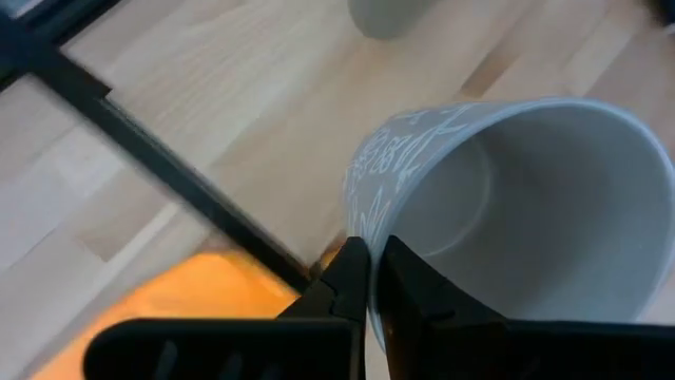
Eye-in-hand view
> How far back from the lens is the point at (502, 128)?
It's 149 mm away.
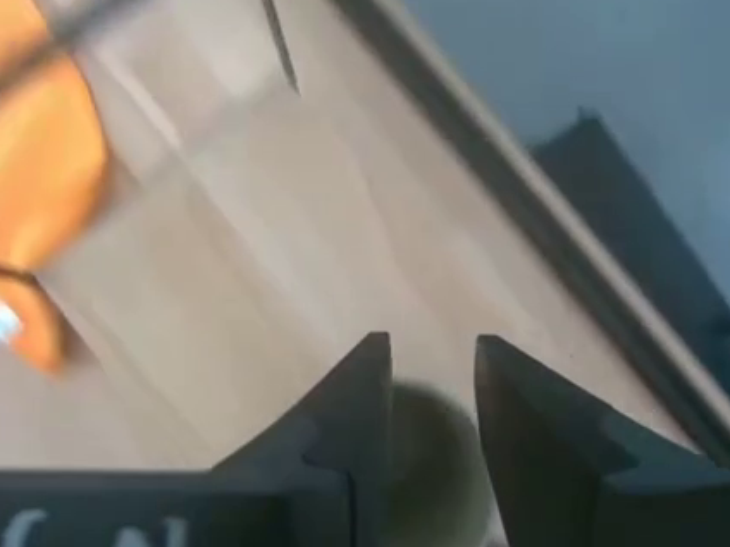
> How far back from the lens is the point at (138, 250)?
It's 342 mm away.
